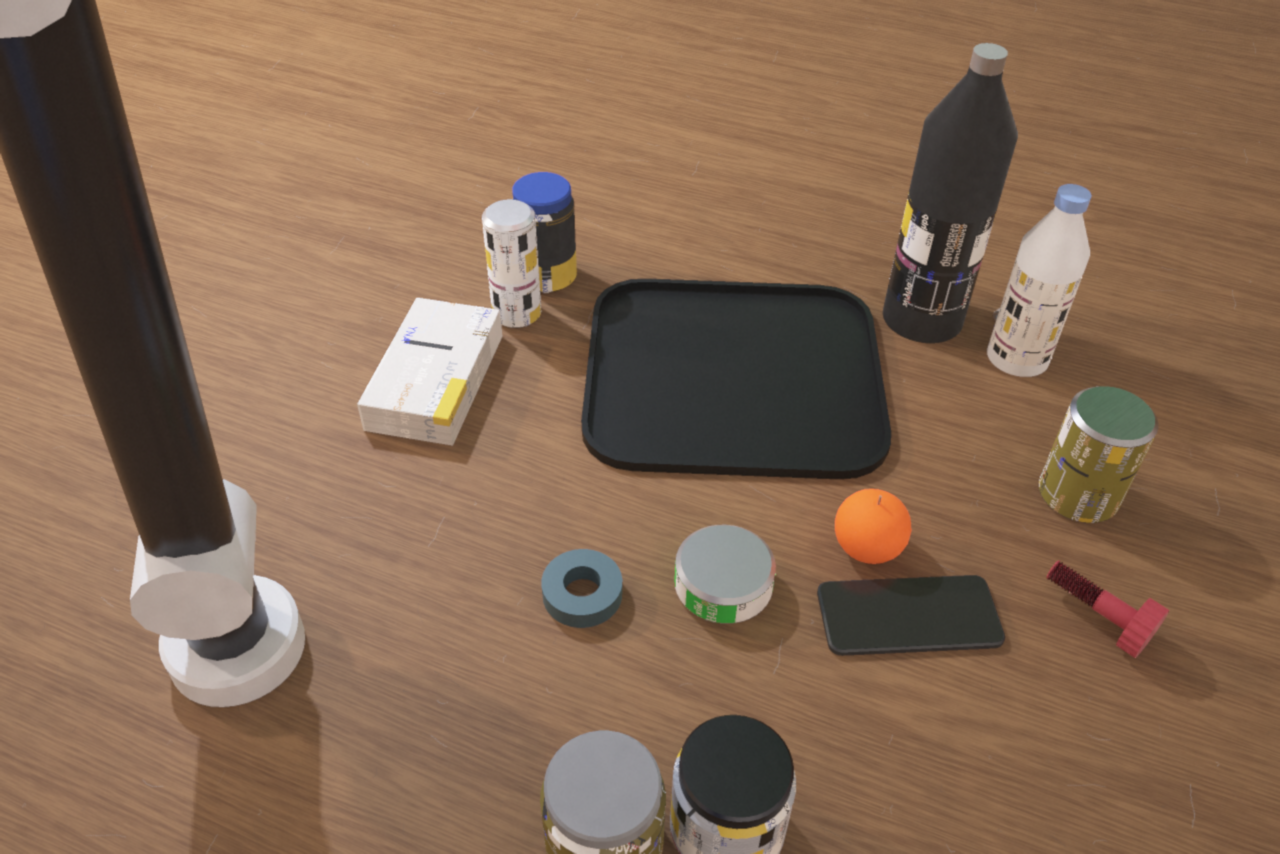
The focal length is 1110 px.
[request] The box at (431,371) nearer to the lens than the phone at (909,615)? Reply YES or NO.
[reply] NO
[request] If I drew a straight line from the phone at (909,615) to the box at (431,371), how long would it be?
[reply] 50.8 cm
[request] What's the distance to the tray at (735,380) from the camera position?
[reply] 113.7 cm
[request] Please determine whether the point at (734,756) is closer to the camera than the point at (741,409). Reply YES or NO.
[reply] YES
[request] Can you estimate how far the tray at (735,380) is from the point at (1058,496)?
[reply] 33.1 cm
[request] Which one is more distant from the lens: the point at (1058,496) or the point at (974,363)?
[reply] the point at (974,363)
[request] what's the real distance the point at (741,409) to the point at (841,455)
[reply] 11.1 cm
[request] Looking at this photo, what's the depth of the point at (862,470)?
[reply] 104.5 cm
